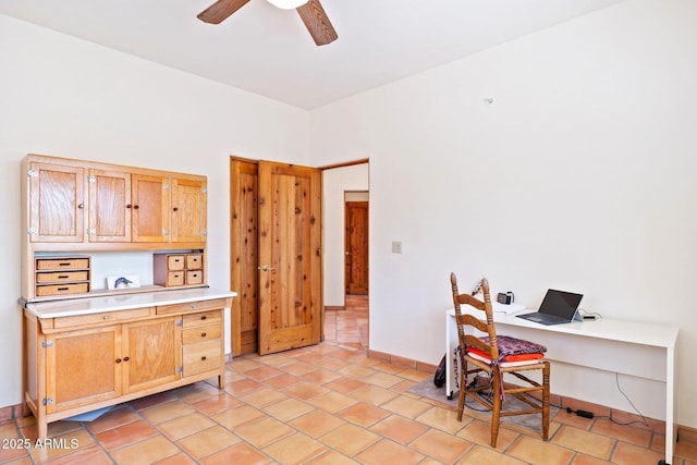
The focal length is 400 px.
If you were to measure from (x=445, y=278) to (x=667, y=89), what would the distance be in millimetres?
2088

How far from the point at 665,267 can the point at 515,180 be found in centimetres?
115

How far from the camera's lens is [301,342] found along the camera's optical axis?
461 cm

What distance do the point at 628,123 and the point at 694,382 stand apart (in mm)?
1711

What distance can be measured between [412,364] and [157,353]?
2.30m

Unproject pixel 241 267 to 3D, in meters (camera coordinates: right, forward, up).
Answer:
(-1.18, 4.37, -0.38)

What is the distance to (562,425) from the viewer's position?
107 inches

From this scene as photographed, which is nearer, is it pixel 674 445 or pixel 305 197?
pixel 674 445

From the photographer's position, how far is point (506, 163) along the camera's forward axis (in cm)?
326

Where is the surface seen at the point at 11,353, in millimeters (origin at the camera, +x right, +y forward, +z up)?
(-2431, 2857, -872)

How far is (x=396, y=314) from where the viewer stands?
4062mm

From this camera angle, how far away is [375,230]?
13.9ft

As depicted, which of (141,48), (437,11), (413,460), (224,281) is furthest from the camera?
(224,281)

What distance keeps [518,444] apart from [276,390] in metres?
1.88

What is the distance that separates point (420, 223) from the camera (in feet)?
12.6

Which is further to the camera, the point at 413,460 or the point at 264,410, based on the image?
the point at 264,410

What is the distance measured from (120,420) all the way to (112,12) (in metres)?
2.89

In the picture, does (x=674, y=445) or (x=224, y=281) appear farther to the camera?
(x=224, y=281)

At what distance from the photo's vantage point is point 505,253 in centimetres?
326

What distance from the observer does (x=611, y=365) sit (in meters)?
2.74

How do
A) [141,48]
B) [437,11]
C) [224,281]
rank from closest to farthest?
[437,11] → [141,48] → [224,281]

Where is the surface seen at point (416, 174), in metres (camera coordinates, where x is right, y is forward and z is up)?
(0.67, 3.88, 0.57)

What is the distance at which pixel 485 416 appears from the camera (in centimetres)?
284
